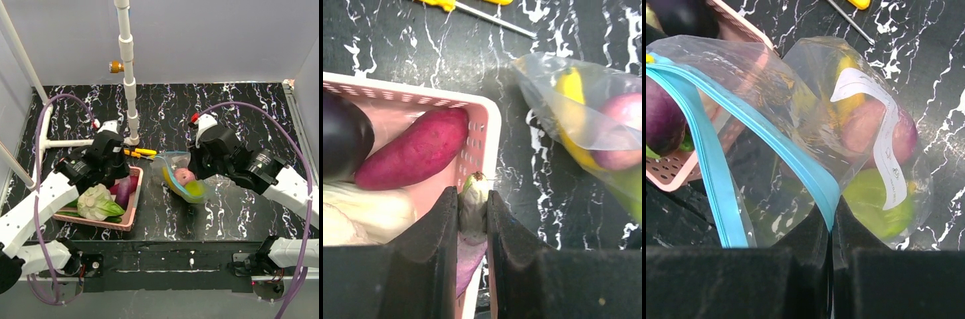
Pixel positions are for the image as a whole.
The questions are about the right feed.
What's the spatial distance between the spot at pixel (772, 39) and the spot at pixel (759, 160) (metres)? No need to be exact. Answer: 0.16 metres
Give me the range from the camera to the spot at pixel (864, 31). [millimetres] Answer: 361 millimetres
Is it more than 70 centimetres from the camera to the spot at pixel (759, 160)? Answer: no
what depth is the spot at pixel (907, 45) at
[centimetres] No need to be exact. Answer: 35 centimetres
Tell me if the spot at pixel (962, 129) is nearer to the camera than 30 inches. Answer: yes
